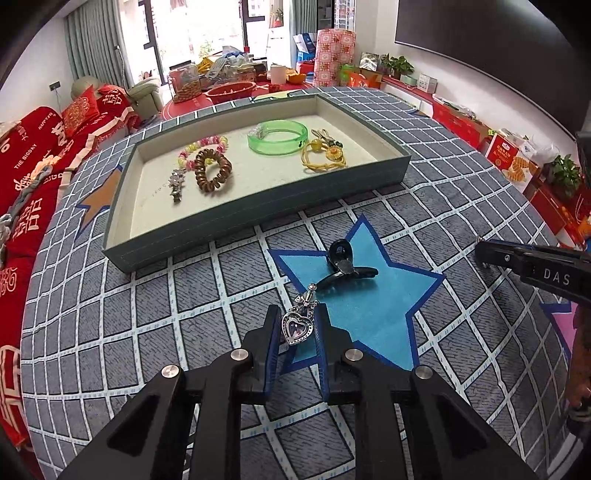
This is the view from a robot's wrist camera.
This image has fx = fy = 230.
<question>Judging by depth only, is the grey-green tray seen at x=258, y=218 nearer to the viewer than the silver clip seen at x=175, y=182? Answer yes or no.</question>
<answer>Yes</answer>
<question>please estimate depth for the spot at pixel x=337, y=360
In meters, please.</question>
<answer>0.075 m</answer>
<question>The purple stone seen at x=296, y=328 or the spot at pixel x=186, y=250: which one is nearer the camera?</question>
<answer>The purple stone seen at x=296, y=328</answer>
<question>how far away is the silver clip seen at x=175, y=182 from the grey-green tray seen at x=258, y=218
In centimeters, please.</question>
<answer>11.1 cm</answer>
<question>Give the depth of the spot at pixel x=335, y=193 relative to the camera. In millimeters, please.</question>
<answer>190 mm</answer>
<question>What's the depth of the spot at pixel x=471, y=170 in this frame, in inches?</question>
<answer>9.7 in</answer>
